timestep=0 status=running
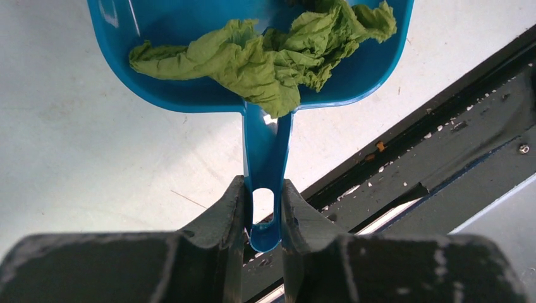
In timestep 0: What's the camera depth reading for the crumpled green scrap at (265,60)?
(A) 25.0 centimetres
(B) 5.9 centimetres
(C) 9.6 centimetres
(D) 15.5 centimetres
C
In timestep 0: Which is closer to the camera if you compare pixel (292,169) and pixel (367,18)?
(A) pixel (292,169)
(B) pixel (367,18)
B
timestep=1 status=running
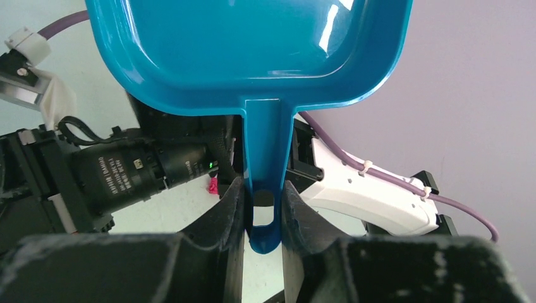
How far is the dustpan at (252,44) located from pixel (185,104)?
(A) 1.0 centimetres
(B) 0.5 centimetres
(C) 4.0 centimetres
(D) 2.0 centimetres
C
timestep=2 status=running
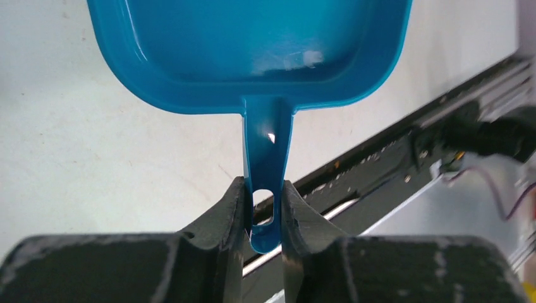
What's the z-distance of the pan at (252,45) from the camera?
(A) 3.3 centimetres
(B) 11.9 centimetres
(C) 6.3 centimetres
B
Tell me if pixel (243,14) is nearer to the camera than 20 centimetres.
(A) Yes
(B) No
A
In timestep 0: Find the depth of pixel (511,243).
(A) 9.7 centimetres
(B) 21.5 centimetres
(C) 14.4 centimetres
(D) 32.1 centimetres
D
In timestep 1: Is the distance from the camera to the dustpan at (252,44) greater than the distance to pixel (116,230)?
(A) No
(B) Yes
A
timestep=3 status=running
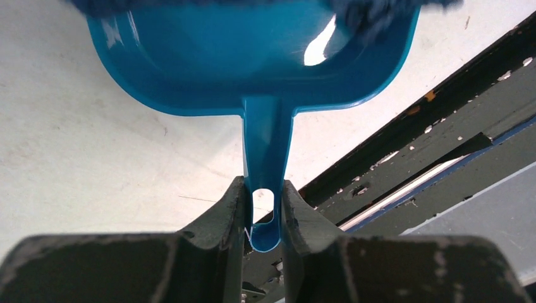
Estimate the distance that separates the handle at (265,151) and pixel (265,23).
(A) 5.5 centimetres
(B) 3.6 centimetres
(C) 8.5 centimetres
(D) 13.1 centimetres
A
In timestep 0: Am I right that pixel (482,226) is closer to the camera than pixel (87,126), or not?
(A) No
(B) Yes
A
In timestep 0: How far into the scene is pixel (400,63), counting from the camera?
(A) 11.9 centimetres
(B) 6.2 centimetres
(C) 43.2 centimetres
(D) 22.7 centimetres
D
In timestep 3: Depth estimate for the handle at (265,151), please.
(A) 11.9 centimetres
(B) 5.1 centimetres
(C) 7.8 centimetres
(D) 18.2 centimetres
A
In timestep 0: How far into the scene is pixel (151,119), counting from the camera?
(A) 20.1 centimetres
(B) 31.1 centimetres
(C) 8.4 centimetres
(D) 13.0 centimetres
A
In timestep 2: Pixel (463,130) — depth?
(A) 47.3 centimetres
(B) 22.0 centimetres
A
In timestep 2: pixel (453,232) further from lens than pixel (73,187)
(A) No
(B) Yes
B
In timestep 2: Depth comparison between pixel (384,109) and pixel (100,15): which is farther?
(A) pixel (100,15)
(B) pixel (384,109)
B
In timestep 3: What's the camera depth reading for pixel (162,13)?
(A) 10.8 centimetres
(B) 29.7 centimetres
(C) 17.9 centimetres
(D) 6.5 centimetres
A
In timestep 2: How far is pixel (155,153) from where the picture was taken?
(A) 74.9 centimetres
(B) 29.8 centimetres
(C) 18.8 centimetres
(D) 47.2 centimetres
B
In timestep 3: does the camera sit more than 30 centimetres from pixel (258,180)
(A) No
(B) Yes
A
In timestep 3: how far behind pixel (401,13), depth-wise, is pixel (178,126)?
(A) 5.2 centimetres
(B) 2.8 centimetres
A
